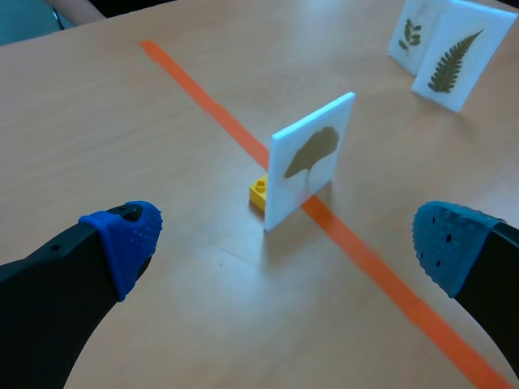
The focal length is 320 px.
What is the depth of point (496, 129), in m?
0.364
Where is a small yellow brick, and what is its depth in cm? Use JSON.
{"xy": [259, 194], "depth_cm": 27.4}
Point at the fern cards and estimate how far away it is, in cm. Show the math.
Location: (452, 61)
Opposite edges: (435, 34), (485, 65)
Size in the image = √((485 − 435)² + (65 − 34)²) = 59 px
Actual size ≈ 6.3 cm
Distance = focal length × actual size / size in the image = 320 × 6.3 / 59 = 34.2 cm
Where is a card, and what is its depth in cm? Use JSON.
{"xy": [312, 160], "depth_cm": 25.4}
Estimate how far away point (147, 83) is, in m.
0.392
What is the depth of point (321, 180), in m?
0.292
